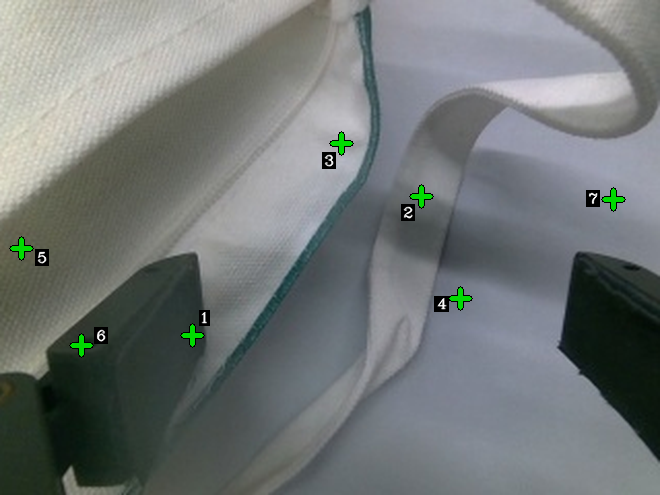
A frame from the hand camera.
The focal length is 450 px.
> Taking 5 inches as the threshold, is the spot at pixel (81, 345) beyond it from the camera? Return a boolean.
false
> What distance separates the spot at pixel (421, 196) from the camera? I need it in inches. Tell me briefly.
Roughly 6.6 inches.
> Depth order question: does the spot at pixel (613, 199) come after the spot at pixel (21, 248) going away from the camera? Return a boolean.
true
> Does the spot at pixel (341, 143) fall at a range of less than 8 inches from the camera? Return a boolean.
true
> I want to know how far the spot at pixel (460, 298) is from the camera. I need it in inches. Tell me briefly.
It's about 6.1 inches away.
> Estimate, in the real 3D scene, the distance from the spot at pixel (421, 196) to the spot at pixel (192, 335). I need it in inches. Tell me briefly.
That's roughly 4.3 inches.
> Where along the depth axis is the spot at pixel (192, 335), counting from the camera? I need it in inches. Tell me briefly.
Approximately 3.3 inches.
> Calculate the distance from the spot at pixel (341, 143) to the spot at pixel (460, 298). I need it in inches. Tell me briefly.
2.9 inches
